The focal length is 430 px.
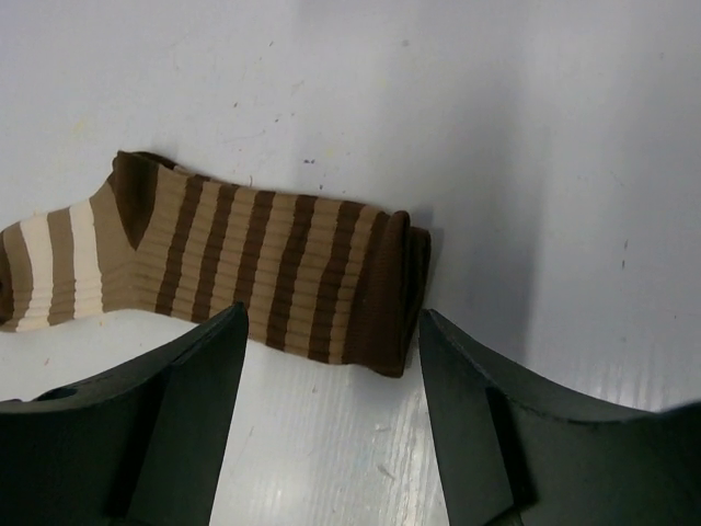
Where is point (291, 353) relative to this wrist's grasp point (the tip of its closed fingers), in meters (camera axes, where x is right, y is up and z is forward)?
(-0.022, -0.025, 0.062)

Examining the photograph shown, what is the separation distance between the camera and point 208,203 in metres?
0.238

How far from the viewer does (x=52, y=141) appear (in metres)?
0.310

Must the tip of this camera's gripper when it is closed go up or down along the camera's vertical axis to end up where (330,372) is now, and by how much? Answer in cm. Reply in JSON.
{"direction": "down", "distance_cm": 3.4}

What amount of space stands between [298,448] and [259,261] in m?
0.095

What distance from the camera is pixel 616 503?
45 millimetres

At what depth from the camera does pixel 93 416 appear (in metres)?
0.061

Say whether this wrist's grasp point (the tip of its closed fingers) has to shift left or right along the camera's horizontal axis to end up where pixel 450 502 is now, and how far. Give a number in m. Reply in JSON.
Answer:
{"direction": "right", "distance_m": 0.031}

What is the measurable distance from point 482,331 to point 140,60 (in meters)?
0.275

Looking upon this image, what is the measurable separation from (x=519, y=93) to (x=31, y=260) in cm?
32.2

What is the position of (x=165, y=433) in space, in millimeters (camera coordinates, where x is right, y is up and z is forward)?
(-37, -33, 85)

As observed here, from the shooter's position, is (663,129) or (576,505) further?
(663,129)

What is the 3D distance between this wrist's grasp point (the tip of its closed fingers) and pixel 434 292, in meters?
0.062

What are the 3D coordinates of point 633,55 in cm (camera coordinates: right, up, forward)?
(11.6, 8.6, 17.3)

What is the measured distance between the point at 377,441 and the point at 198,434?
0.366ft

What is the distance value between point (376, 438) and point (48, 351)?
235mm

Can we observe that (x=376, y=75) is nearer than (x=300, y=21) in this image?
Yes

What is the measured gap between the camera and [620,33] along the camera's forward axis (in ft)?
0.576

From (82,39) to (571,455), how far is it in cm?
38.9

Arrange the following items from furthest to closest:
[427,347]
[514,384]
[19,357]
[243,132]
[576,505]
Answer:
[19,357] → [243,132] → [427,347] → [514,384] → [576,505]

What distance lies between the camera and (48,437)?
5.2 centimetres

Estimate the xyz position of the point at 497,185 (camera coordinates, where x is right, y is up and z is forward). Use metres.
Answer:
(0.065, 0.035, 0.188)

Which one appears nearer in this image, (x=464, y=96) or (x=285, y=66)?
(x=464, y=96)

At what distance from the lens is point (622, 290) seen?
0.165 meters

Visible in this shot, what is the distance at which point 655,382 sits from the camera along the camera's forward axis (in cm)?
15.8

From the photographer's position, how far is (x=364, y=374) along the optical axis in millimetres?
201

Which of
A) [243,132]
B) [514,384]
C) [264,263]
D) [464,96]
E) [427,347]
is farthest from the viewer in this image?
[243,132]
